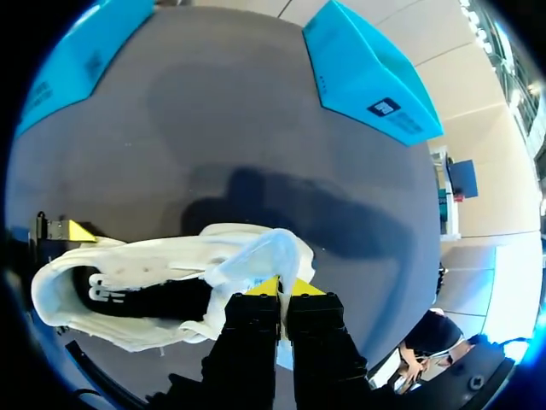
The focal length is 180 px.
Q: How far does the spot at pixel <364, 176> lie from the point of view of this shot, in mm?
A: 314 mm
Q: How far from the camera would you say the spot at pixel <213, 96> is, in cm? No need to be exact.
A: 20 cm
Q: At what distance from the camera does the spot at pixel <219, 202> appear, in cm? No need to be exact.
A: 20 cm
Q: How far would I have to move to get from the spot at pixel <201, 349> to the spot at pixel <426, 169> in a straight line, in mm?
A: 817 mm
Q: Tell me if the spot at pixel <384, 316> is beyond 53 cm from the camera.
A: No
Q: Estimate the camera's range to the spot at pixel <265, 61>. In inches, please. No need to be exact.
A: 9 in
